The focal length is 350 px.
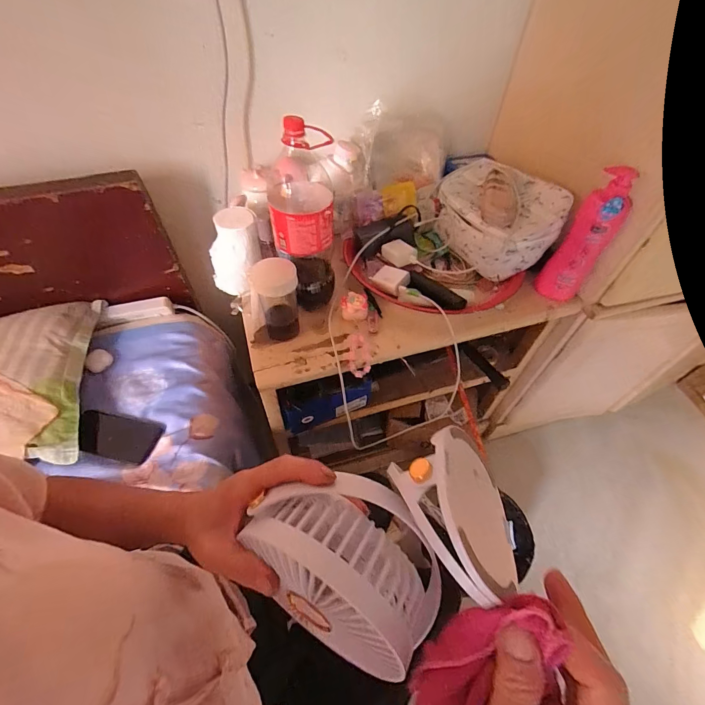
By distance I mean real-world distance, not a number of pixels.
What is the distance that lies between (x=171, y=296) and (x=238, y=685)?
73.3 cm

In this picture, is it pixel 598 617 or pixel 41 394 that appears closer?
pixel 41 394

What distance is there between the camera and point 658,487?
3.986 feet

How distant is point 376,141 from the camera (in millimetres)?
755

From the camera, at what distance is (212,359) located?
79.1 centimetres

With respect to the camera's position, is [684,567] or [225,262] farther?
[684,567]

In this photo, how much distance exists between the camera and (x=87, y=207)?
61.6 centimetres

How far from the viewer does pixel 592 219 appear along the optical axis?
23.71 inches

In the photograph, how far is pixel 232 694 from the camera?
0.280 metres

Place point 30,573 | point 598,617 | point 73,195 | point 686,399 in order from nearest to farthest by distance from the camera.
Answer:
point 30,573 → point 73,195 → point 598,617 → point 686,399

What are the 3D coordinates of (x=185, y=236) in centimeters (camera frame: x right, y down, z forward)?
(-41.4, -28.9, 86.9)

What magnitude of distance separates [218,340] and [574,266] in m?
0.771

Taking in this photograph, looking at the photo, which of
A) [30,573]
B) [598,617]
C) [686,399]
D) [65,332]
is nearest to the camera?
[30,573]

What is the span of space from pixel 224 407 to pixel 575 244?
2.488 ft

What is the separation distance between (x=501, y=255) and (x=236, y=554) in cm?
65.5

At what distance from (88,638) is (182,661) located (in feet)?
0.314

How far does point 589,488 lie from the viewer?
131.5cm

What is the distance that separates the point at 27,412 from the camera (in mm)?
594

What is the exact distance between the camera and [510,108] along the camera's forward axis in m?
0.813

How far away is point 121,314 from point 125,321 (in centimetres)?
1.7

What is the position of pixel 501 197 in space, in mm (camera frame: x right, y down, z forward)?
(277, -289, 650)

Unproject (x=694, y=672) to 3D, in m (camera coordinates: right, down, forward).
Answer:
(0.843, 0.787, 0.862)
